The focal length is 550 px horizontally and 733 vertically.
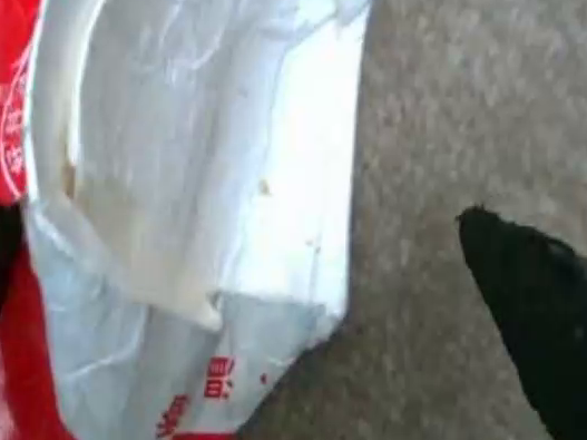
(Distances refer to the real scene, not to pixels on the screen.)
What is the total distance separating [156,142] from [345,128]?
4.3cm

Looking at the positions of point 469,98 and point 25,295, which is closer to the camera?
point 25,295

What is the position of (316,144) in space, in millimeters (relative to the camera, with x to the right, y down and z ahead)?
(5, -12, 122)

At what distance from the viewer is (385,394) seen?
12.0 centimetres

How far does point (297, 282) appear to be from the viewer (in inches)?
4.41

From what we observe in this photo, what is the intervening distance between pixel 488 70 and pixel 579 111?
0.068 feet

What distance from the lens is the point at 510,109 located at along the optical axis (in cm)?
13.3

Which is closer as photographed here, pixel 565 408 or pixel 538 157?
pixel 565 408

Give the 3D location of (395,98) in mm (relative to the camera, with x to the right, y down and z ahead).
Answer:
(23, -21, 131)

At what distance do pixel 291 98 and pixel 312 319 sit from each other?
3.7 centimetres

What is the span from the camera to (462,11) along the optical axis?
0.449 feet

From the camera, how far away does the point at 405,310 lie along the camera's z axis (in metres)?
0.123

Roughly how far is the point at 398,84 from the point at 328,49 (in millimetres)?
18

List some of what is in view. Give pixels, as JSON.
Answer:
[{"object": "red snack packet", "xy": [155, 191]}]

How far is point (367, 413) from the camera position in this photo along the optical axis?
0.120m

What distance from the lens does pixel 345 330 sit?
0.403ft

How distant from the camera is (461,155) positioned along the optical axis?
5.11 inches
